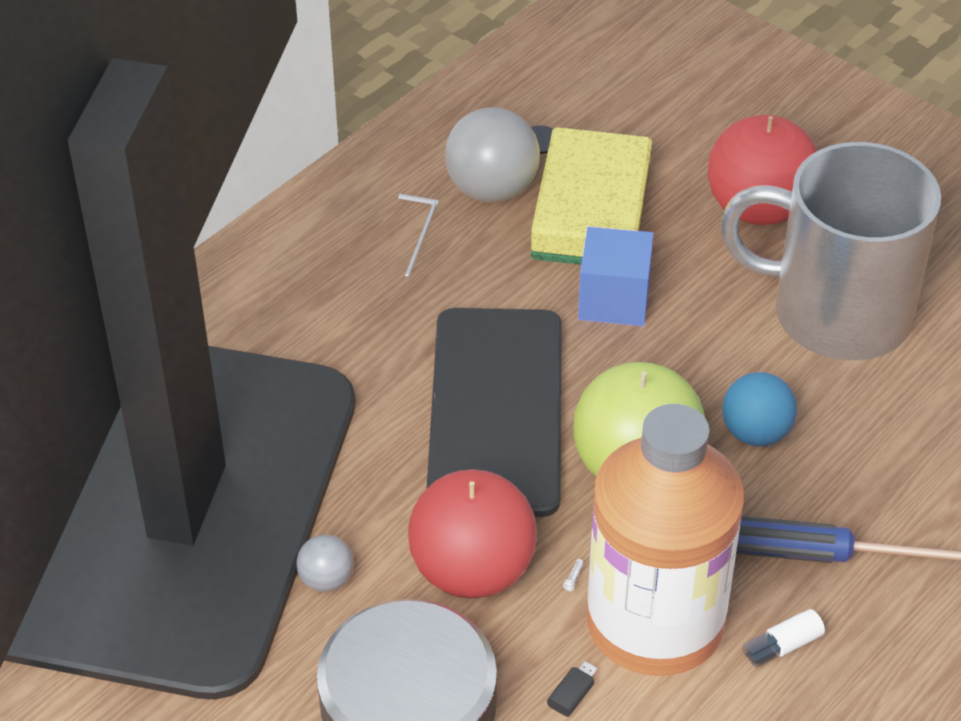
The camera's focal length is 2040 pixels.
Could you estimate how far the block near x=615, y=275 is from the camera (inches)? 44.7in.
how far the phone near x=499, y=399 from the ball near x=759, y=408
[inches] 5.6in
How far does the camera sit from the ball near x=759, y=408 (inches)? Roughly 42.2in.
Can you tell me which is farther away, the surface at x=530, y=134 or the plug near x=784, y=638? The surface at x=530, y=134 is the more distant one.
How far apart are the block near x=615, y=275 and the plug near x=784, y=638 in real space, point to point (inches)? 9.4in or so.
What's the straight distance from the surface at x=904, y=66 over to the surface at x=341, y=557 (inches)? It comes to 70.4in.
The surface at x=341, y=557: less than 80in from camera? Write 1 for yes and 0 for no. 1
